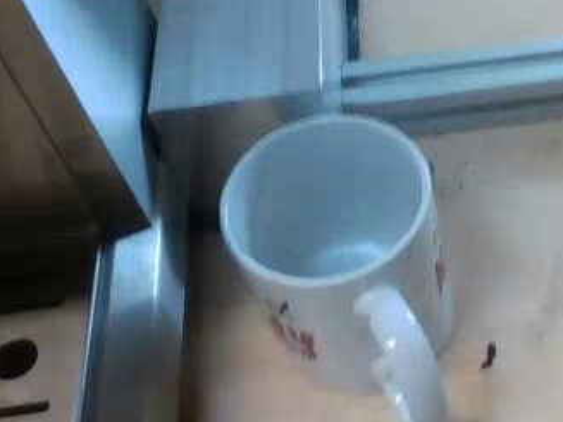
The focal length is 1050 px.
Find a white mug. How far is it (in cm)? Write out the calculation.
Pixel: (333, 248)
Endpoints: (311, 119), (360, 392)
Span in pixels = √((360 − 311)² + (392 − 119)²) = 277 px
Actual span ≈ 11.6 cm
Depth = focal length × actual span / span in pixels = 1050 × 11.6 / 277 = 44.0 cm
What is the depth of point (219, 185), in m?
0.49
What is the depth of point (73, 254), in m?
0.44
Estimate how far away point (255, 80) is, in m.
0.45
